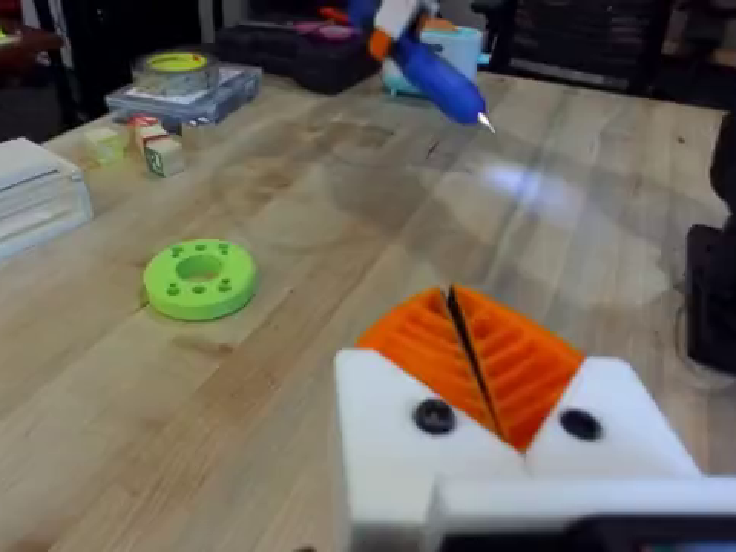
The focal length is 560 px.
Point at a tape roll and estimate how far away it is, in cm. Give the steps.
Position in the image: (172, 74)
Opposite edges: (134, 73), (218, 73)
Span in the image = 218 - 134 = 84 px
Actual span ≈ 10.7 cm
Distance = focal length * actual span / span in the image = 560 * 10.7 / 84 = 71.3 cm
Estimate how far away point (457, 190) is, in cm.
59.5
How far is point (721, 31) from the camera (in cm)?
158.9
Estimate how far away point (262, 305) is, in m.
0.44
